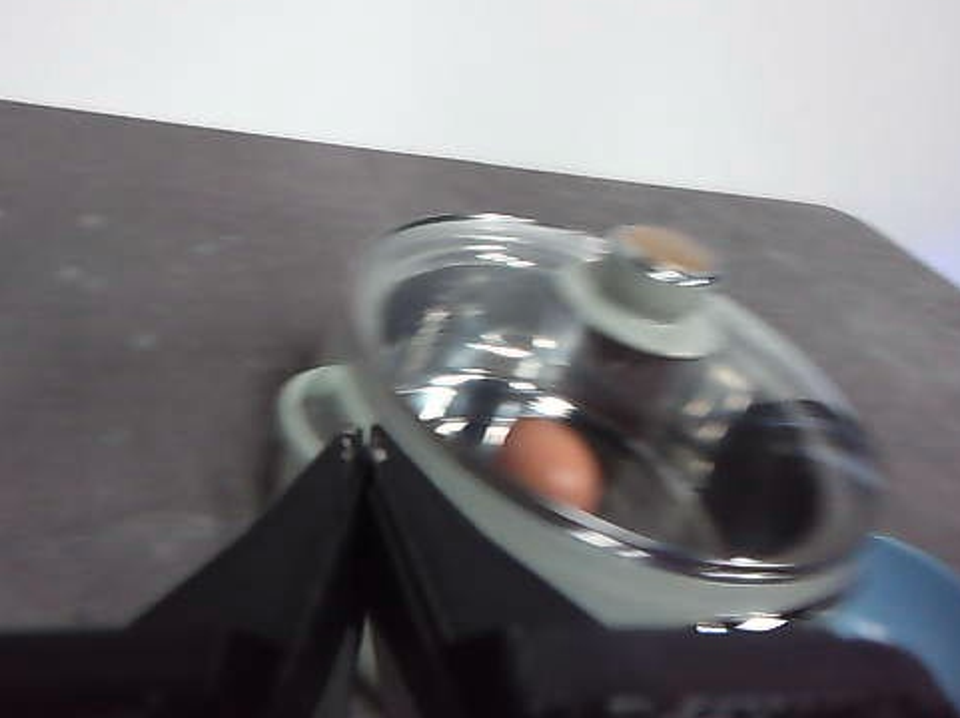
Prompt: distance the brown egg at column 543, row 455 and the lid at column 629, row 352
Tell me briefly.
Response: Close to 0.076 meters.

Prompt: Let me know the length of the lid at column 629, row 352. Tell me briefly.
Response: 0.233 meters.

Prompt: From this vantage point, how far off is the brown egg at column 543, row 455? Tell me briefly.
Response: Close to 0.410 meters.

